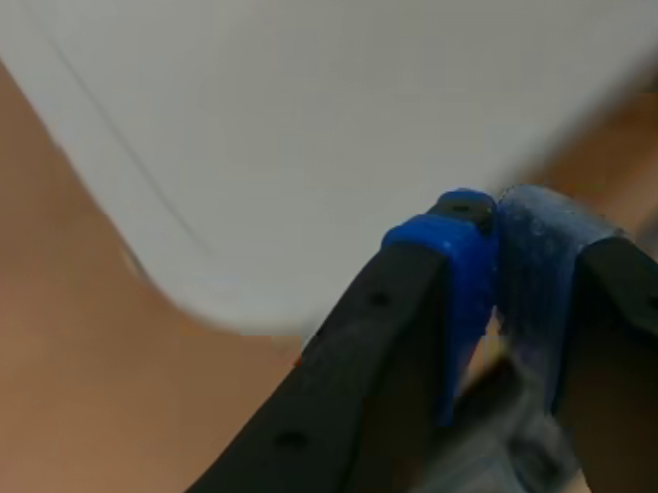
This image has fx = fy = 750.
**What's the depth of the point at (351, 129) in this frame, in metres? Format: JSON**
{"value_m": 0.267}

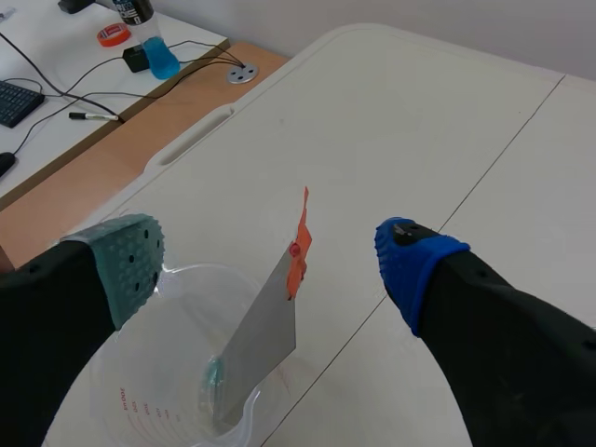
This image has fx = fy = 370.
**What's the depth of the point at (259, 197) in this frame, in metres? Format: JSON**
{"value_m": 0.345}

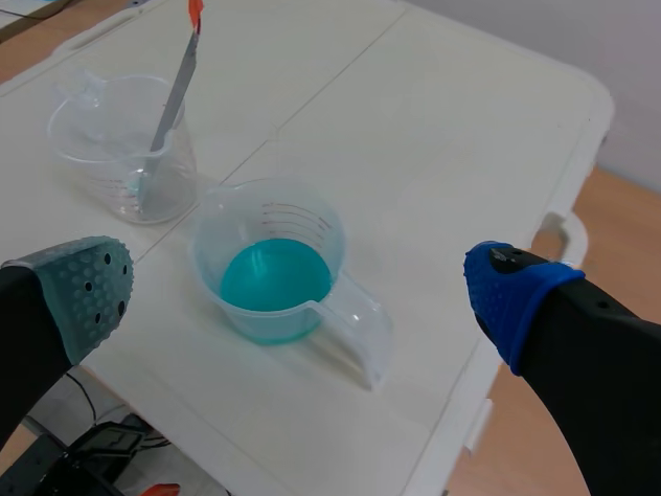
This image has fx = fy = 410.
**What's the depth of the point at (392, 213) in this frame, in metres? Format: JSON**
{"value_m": 0.374}

